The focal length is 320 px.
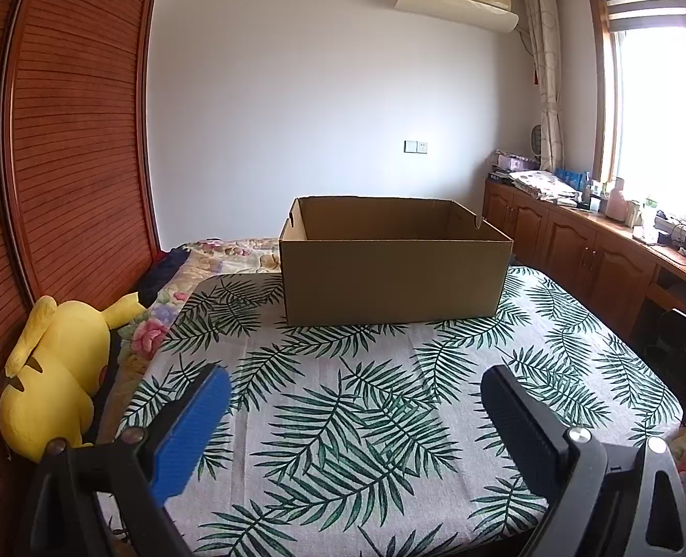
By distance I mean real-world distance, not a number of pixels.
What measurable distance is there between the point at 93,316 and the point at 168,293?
314 mm

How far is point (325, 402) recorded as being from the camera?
0.299 meters

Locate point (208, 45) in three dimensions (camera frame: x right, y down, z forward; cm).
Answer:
(-92.0, -155.3, 155.1)

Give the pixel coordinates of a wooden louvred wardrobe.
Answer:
[50,141]

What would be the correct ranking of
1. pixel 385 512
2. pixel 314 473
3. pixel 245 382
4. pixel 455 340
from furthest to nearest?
pixel 455 340, pixel 245 382, pixel 314 473, pixel 385 512

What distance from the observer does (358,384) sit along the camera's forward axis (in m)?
0.323

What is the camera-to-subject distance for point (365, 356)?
36.4 cm

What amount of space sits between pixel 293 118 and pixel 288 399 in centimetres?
198.4

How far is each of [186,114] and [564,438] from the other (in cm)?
234.4

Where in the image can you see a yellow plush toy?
(58, 372)

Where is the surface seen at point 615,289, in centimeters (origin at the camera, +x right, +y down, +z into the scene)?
(123.6, 5.2, 105.0)

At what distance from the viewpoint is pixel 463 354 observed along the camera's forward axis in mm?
363

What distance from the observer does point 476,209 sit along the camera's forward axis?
2279mm

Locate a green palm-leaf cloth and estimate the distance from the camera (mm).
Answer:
(359, 431), 267 mm

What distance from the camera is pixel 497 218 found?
81.00 inches

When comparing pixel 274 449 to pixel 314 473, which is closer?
pixel 314 473

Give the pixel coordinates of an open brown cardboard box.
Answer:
(392, 271)

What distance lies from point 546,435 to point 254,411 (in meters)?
0.277

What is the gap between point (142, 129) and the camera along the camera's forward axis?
0.960 metres

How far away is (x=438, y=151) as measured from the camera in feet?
6.764

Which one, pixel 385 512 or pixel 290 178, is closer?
pixel 385 512
